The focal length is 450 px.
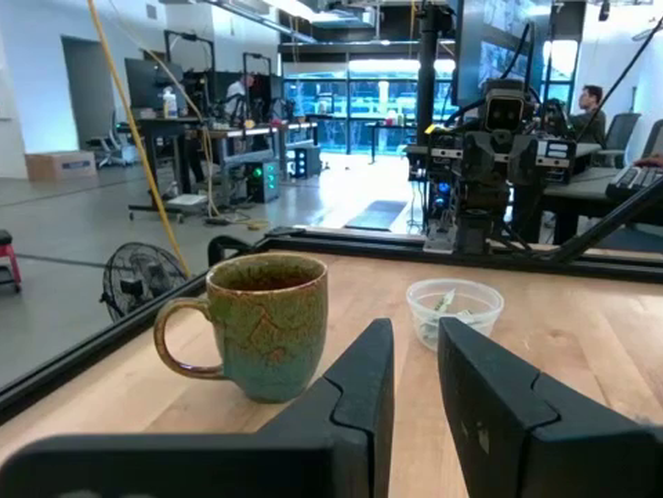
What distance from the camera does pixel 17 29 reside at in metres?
5.09

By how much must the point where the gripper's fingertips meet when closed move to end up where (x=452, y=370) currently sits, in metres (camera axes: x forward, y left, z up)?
(-0.019, -0.005, -0.005)

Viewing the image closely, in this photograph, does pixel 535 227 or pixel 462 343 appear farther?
pixel 535 227

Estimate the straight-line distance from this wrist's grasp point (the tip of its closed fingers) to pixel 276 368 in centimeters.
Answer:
28.2

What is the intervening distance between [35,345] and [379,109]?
3.96m

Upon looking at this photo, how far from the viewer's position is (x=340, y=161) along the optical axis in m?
5.22

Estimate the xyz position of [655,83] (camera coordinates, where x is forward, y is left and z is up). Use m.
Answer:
(4.202, -3.258, 1.666)

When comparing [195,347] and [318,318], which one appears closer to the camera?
[318,318]

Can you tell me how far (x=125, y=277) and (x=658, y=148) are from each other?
7.466 feet

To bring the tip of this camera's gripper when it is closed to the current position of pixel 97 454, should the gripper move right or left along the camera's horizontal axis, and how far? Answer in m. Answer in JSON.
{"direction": "left", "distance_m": 0.038}

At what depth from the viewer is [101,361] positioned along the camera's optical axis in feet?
1.53

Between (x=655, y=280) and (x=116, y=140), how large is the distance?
626.0 centimetres

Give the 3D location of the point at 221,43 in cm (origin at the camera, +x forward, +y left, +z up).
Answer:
(518.5, 122.8, 232.0)

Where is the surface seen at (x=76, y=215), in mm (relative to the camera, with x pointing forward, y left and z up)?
(4437, 2396, 319)

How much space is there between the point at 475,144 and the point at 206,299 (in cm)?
37.6

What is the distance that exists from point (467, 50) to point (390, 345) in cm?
125.3

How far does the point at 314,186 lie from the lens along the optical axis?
505.0cm

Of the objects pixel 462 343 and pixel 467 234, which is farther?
pixel 467 234

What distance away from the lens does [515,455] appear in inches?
2.39

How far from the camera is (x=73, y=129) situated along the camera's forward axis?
5.61 meters

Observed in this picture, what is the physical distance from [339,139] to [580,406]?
532.3cm

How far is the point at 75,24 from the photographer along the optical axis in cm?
546.8

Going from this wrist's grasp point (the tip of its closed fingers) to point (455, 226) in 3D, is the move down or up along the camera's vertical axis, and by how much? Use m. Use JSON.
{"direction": "up", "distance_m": 0.061}

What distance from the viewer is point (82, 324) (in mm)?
2391

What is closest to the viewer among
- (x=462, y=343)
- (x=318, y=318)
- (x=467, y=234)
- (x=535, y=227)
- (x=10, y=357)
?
(x=462, y=343)

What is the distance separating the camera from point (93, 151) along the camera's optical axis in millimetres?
5737

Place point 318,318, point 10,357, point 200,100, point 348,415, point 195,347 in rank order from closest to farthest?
point 348,415 → point 318,318 → point 195,347 → point 10,357 → point 200,100
